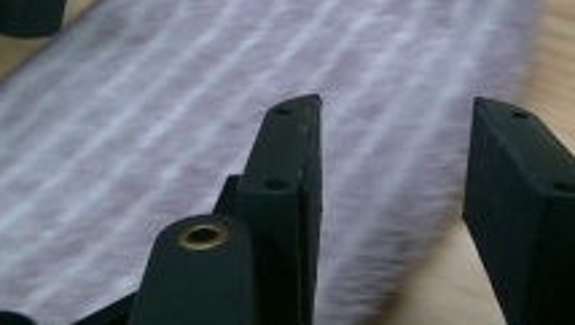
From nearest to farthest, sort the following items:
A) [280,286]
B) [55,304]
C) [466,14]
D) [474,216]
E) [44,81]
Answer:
[280,286], [474,216], [55,304], [466,14], [44,81]

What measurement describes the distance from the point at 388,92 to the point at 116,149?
76 millimetres

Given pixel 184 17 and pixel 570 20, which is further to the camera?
pixel 184 17

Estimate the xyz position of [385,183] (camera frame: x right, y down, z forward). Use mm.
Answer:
(24, 5, 141)

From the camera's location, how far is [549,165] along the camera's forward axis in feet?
0.254

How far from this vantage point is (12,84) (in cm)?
19.3

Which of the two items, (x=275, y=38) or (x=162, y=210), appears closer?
(x=162, y=210)

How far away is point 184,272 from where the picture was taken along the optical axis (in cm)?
6.7

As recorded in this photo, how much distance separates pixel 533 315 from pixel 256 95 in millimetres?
107

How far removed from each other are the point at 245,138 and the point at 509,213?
89 mm

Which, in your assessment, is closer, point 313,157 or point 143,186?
point 313,157

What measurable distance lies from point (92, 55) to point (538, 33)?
141mm

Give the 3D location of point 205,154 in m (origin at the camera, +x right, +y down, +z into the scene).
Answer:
(-0.021, -0.002, 0.159)

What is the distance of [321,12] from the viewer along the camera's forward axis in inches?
7.19

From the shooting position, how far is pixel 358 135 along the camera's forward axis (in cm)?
15.0

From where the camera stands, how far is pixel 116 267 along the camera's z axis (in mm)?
144

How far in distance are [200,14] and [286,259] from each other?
0.136 m

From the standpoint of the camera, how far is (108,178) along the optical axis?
16.1 centimetres

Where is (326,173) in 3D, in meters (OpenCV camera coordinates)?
(0.010, 0.003, 0.146)

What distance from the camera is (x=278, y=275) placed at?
3.11 inches

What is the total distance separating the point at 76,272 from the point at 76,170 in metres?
0.032

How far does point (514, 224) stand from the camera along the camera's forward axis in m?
0.081

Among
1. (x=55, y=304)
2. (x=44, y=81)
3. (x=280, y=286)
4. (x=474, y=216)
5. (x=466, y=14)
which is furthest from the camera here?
(x=44, y=81)
